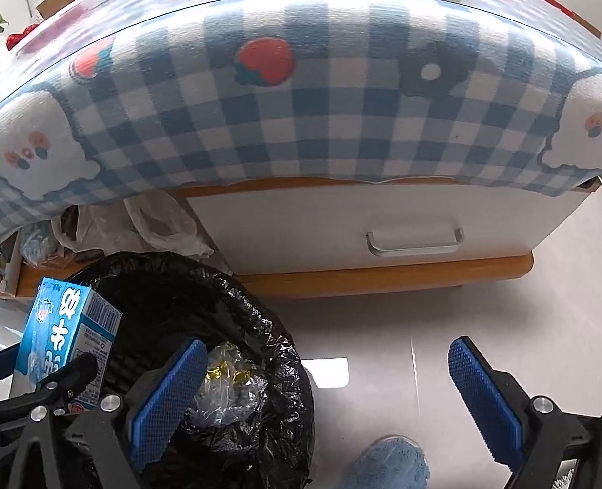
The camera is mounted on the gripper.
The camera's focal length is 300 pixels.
The z-distance from the camera to the surface at x=337, y=222 is 266 mm.
The z-distance from the camera to the surface at x=341, y=169 is 156 mm.
The z-distance from the camera to the surface at x=587, y=295 is 453 mm.
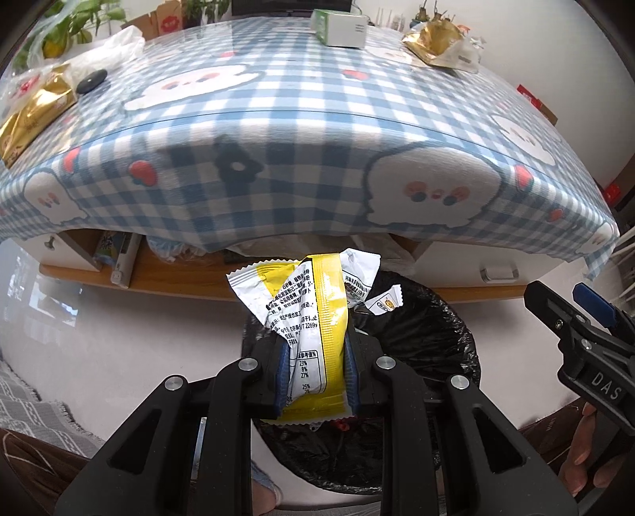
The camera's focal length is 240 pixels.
The z-distance from the camera to the surface at x=443, y=201 is 151 mm.
The z-distance from the camera to the surface at x=428, y=155 is 122 mm.
The z-distance from the camera to the surface at x=253, y=110 is 116 mm.
